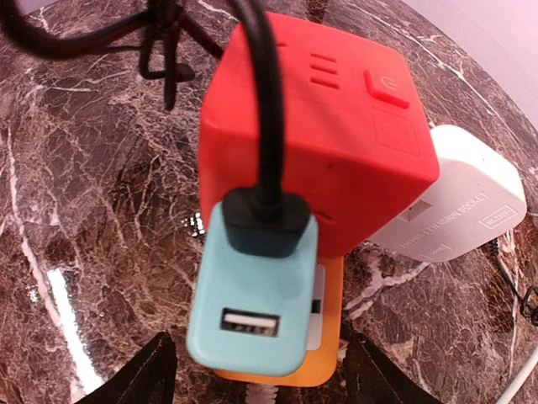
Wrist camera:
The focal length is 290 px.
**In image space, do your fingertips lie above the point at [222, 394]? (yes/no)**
Yes.

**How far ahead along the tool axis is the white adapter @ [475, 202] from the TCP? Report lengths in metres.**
0.012 metres.

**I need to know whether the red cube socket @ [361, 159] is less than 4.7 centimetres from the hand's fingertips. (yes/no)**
No.

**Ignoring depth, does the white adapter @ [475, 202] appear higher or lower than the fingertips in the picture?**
Higher.

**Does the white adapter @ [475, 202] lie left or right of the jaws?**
Right.

